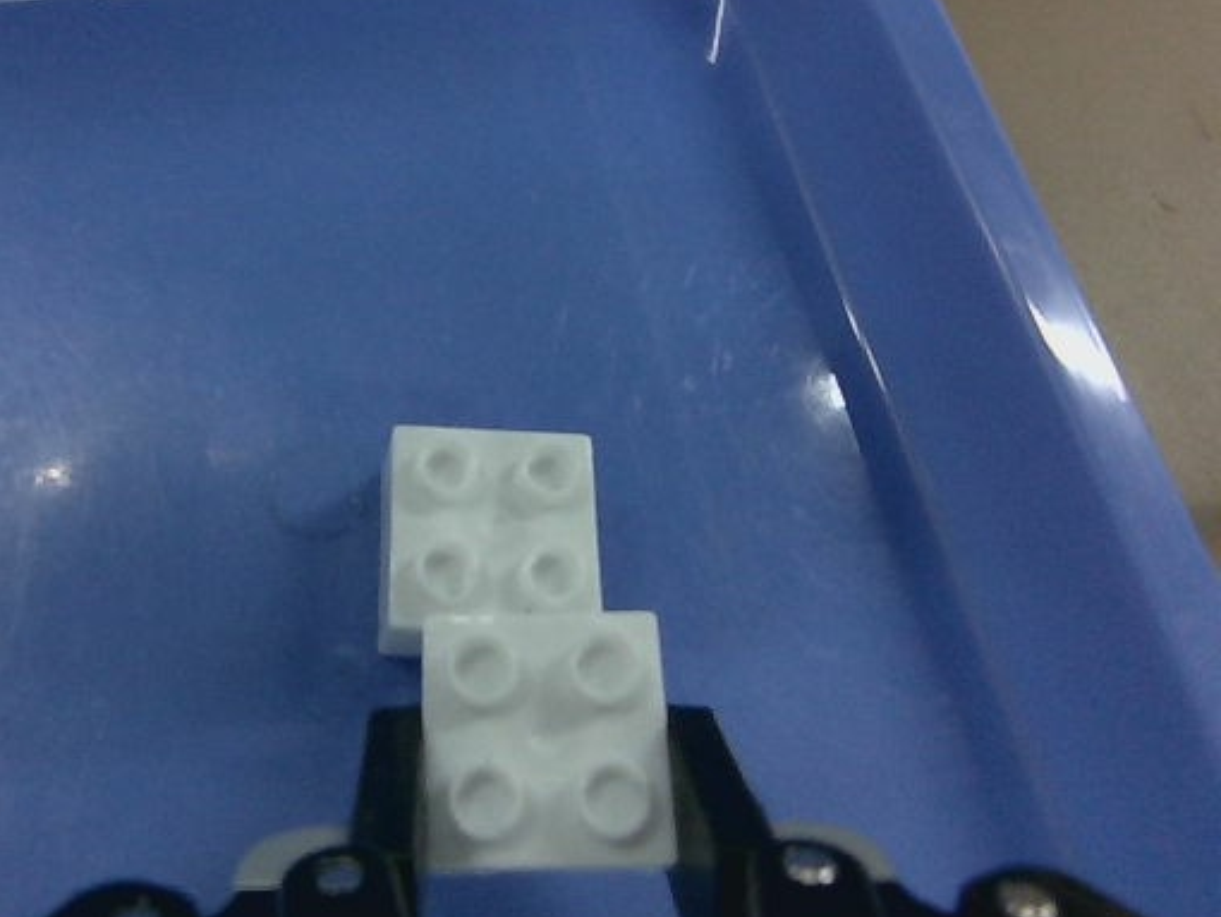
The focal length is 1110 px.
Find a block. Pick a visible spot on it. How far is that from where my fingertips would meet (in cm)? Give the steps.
Where the fingertips would meet: at (544, 784), depth ≈ 16.0 cm
Block: at (542, 705), depth ≈ 14.4 cm
Forward = object depth - fingertip depth = 14.4 - 16.0 = -1.6 cm
Right of the fingertips ≈ -0.1 cm
Down from the fingertips ≈ -1.6 cm
Straight-line distance = sqrt(forward^2 + right^2 + down^2) = sqrt((-1.6)^2 + (-0.1)^2 + (-1.6)^2) = 2.3 cm
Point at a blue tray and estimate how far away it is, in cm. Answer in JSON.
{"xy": [149, 161], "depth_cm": 21.0}
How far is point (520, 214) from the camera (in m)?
0.217
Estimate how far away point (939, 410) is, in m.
0.199
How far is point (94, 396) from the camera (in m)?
0.188
